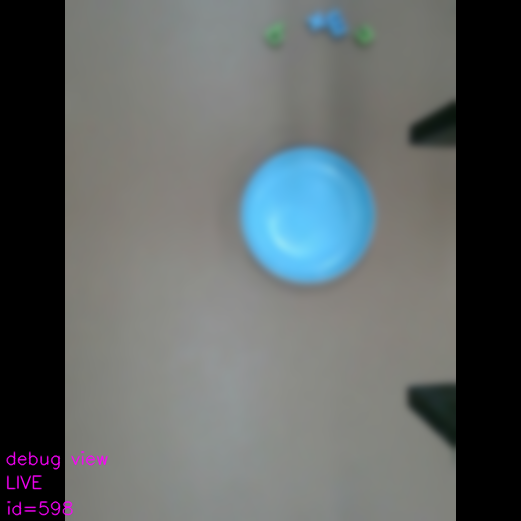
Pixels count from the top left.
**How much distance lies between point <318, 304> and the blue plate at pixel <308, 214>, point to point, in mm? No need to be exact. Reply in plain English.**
About 139 millimetres, straight-line.

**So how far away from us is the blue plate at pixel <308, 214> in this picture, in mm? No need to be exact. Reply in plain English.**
620 millimetres or so.

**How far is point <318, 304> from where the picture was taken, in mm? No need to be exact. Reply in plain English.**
Roughly 631 millimetres.

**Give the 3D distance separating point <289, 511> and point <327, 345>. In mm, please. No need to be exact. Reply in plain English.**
Roughly 265 millimetres in a straight line.

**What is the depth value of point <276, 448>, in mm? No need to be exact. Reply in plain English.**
Around 639 millimetres.

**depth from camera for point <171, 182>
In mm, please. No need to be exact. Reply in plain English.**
It's 619 millimetres away.

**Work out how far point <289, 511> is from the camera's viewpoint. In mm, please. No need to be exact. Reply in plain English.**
It's 643 millimetres away.

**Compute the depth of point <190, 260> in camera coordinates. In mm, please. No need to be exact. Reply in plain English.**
The depth is 624 millimetres.

